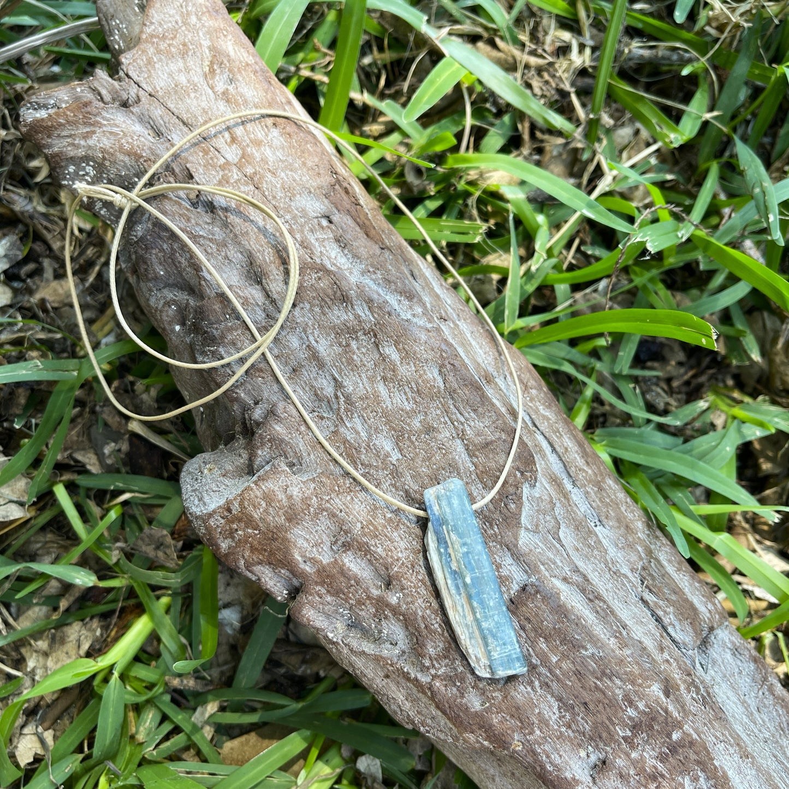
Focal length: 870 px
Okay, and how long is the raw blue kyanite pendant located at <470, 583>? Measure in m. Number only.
0.052
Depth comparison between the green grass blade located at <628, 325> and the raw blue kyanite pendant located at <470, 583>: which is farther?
green grass blade
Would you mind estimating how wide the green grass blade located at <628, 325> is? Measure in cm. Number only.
0.7
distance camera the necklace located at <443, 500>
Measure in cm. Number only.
22.8
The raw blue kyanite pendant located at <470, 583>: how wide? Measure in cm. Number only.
1.5
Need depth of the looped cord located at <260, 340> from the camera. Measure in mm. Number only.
235
